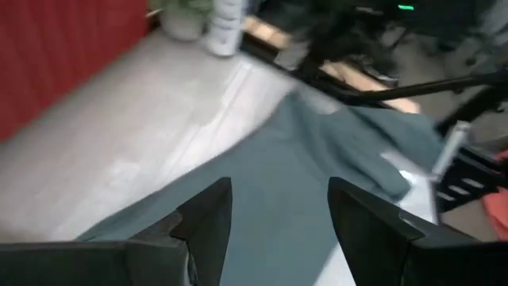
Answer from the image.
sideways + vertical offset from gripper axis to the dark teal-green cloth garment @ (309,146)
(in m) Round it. Right: 0.10 m and down: 0.13 m.
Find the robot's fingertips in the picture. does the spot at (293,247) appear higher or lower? Lower.
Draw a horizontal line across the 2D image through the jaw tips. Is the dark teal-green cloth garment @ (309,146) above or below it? Above.
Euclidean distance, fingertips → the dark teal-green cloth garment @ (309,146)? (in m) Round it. ~0.43 m.
